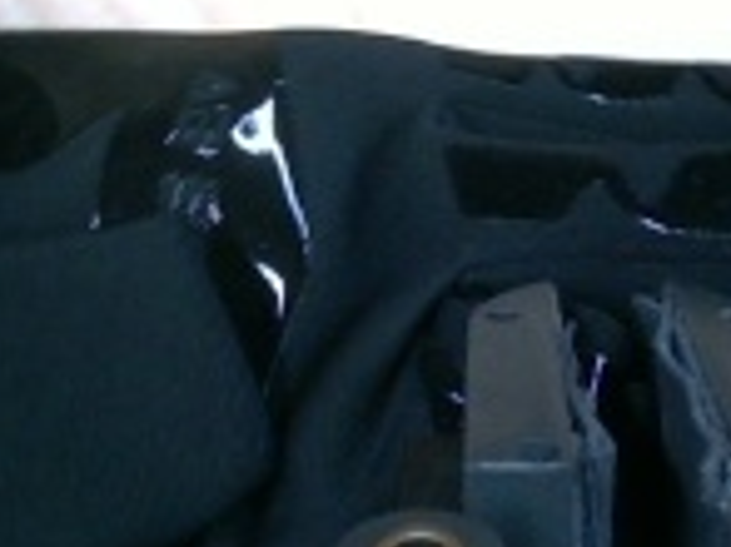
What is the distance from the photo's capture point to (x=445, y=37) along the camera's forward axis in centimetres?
18.6

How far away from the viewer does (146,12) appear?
7.63 inches

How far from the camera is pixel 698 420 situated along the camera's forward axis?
80mm

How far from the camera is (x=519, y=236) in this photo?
4.86 inches

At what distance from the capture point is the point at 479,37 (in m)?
0.185

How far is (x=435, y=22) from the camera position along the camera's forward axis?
0.613ft

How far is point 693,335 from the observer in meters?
0.091
